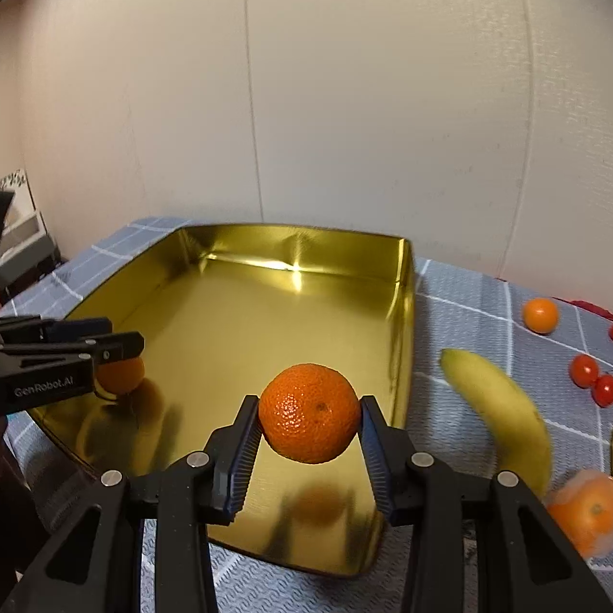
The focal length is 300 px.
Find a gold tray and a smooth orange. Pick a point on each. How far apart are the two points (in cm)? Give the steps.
Gold tray: pixel (228, 305), depth: about 28.4 cm
Smooth orange: pixel (308, 407), depth: about 10.1 cm
Gap in the image plane: about 9.2 cm
Depth gap = 28.4 - 10.1 = 18.3 cm
Distance = sqrt(gap in the image plane^2 + depth gap^2) = sqrt(9.2^2 + 18.3^2) = 20.5 cm
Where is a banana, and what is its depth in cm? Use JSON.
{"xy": [506, 409], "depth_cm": 14.6}
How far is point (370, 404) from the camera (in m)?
0.109
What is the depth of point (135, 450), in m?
0.164
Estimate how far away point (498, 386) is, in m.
0.157
